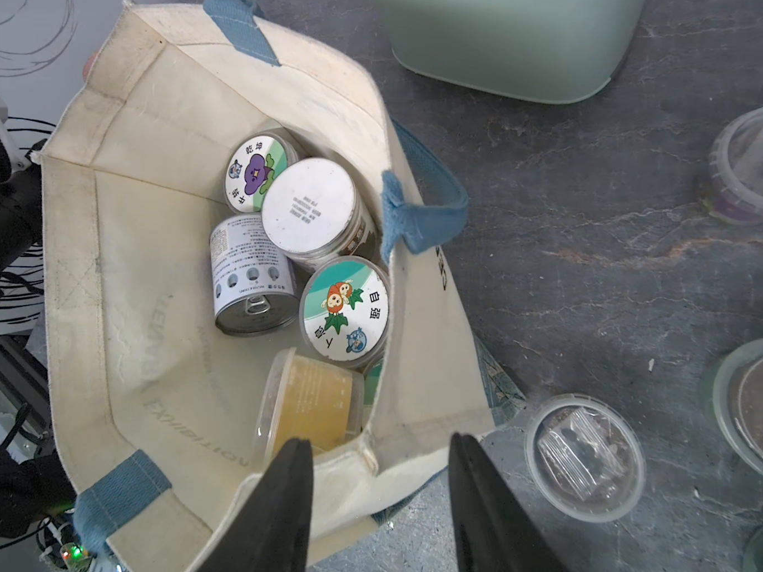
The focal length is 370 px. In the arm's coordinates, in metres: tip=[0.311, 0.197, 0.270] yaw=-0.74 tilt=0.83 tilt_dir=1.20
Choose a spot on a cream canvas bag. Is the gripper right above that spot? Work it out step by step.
Cream canvas bag: pixel (132, 257)
Spot straight below the gripper: (489, 390)
Error right in the image ≈ -0.244 m
Error up in the image ≈ 0.093 m
Image right, in the arm's axes = (cos(yaw), sin(yaw)) = (cos(-0.74), sin(-0.74)) = (0.738, -0.674)
Image up, in the arm's axes = (-sin(yaw), cos(yaw)) = (0.674, 0.738)
Move = error right × image right + error up × image up = -0.244 × (0.738, -0.674) + 0.093 × (0.674, 0.738) = (-0.117, 0.233) m
New position = tip + move = (0.311, 0.197) + (-0.117, 0.233) = (0.194, 0.430) m
Length of the move = √((-0.117)² + 0.233²) = 0.261 m
Lined up (within 0.02 m)? 0.261 ≥ 0.02, so no
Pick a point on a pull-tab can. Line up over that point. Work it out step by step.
Pull-tab can: pixel (248, 279)
Spot straight below the gripper: (489, 390)
Error right in the image ≈ -0.175 m
Error up in the image ≈ 0.081 m
Image right, in the arm's axes = (cos(yaw), sin(yaw)) = (cos(-0.74), sin(-0.74)) = (0.738, -0.674)
Image up, in the arm's axes = (-sin(yaw), cos(yaw)) = (0.674, 0.738)
Move = error right × image right + error up × image up = -0.175 × (0.738, -0.674) + 0.081 × (0.674, 0.738) = (-0.075, 0.178) m
New position = tip + move = (0.311, 0.197) + (-0.075, 0.178) = (0.236, 0.375) m
Length of the move = √((-0.075)² + 0.178²) = 0.193 m
Already lined up (within 0.02 m)? 0.193 ≥ 0.02, so no
